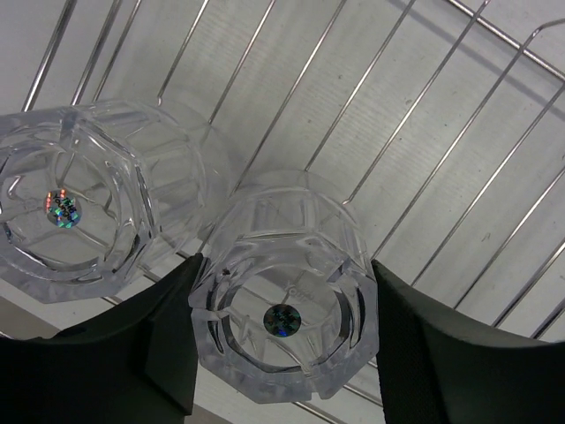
(1) How distant is the surface at [187, 71] from the surface at [521, 290]? Use centimetres.
Solution: ~25.8 centimeters.
(2) Is the surface at [502, 337] farther from the camera than the surface at [187, 71], or is it the other way around?
Solution: The surface at [187, 71].
(3) What distance separates the surface at [73, 23] from the camera? Use centimetres.
Solution: ~20.3 centimeters.
(4) Roughly how much farther back than the surface at [386, 302] is the surface at [521, 290]? Use centimetres.
Solution: ~12.2 centimeters.
(5) How far does the camera sit from the surface at [120, 348]? Use centimetres.
Solution: ~6.6 centimeters.
(6) What distance separates the surface at [502, 337] from the surface at [73, 23]? Use centimetres.
Solution: ~25.8 centimeters.
(7) how far apart the surface at [120, 348] and the surface at [502, 65]
Use centimetres.
Solution: ~23.6 centimeters.
(8) Is the separation between the surface at [502, 65] and the camera under 12 centimeters? Write 1 for yes and 0 for no.
Solution: 0
